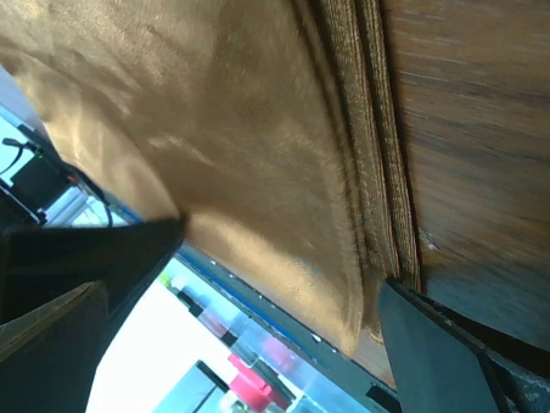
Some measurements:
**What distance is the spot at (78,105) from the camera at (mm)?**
235 mm from the camera.

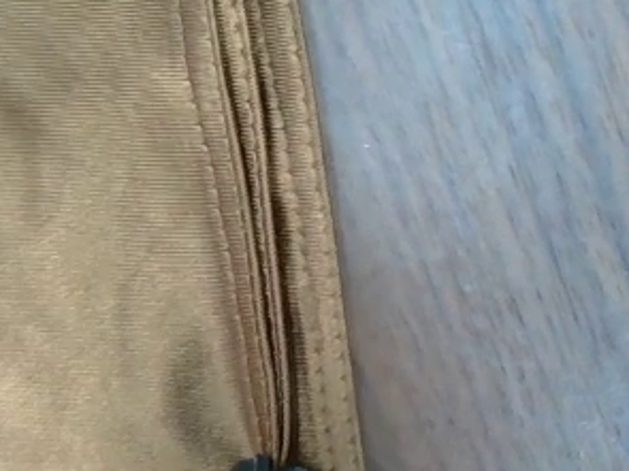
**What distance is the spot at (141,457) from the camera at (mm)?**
151 mm from the camera.

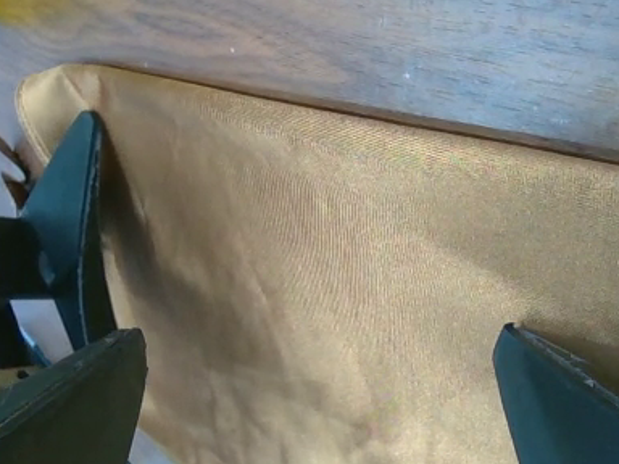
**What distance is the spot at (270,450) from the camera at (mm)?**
285 mm from the camera.

